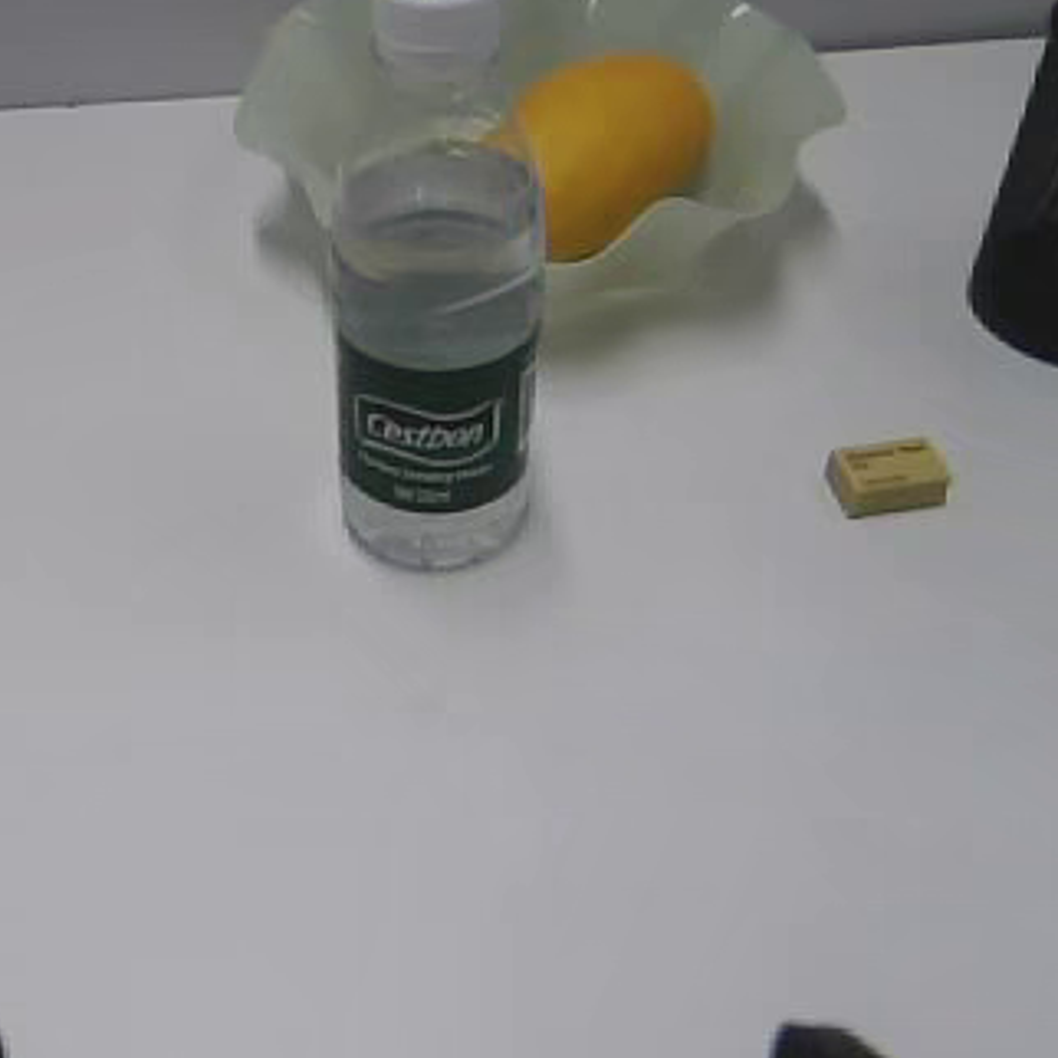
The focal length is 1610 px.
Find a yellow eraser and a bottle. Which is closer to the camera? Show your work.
Yellow eraser: pixel (885, 478), depth ≈ 49.4 cm
Bottle: pixel (441, 238), depth ≈ 40.7 cm
Comparison: 40.7 < 49.4
Closer: bottle
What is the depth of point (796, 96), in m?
0.567
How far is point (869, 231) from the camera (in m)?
0.615
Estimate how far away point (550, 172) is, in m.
0.542
